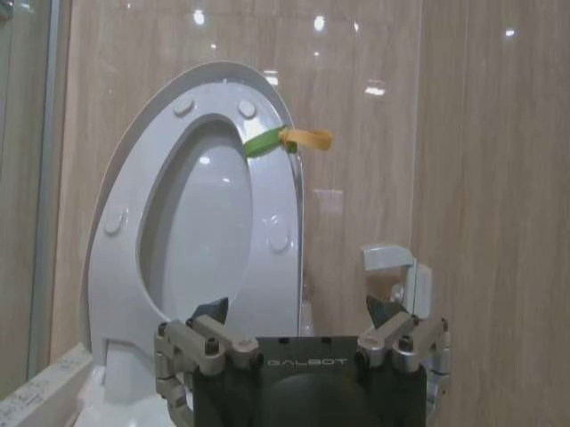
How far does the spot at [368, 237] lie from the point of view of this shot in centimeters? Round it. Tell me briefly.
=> Somewhere near 82 cm.
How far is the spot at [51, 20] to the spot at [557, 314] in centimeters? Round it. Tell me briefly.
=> The distance is about 129 cm.
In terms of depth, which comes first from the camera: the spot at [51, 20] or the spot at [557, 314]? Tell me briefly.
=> The spot at [557, 314], it seems.
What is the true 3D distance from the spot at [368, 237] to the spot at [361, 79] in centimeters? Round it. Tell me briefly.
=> Estimated: 35 cm.
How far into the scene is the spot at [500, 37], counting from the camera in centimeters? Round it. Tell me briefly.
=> Maybe 46 cm.
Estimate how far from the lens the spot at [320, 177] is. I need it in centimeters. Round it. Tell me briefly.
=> I'd say 85 cm.
